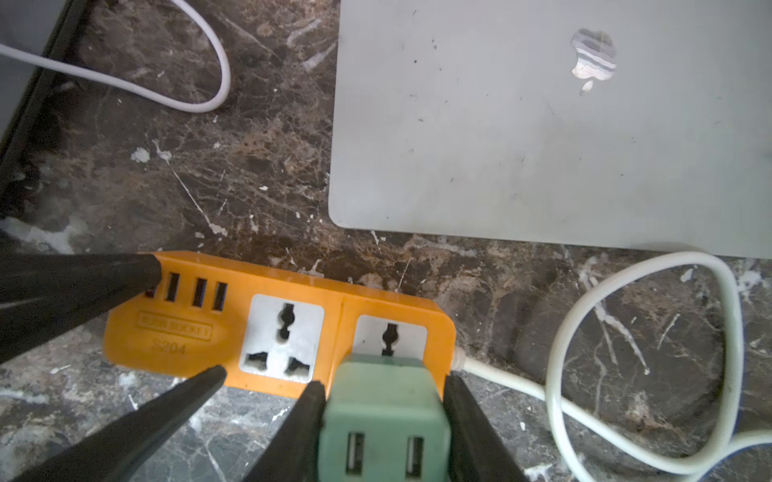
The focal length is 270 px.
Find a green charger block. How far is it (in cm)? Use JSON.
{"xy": [384, 437], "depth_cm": 8.0}
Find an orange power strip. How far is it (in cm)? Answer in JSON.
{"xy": [272, 323], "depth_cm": 12.4}
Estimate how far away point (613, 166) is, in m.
0.16
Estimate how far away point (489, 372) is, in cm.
16.1
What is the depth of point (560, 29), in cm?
16.0
